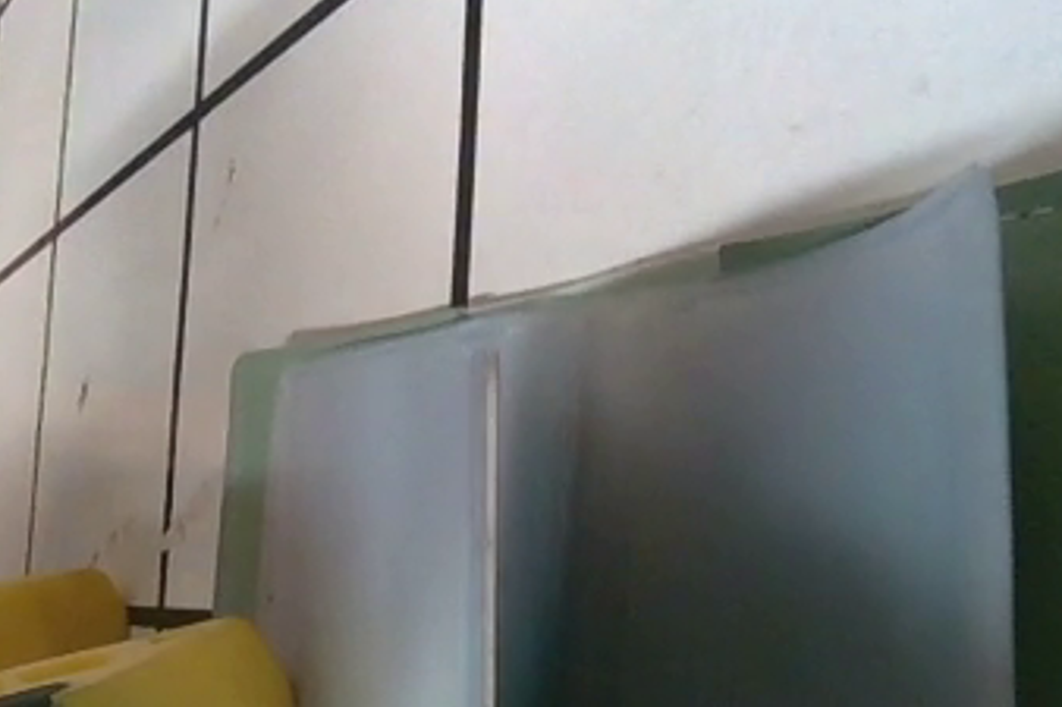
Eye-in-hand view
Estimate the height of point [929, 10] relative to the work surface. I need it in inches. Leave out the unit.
0.0
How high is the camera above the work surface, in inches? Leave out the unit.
3.3
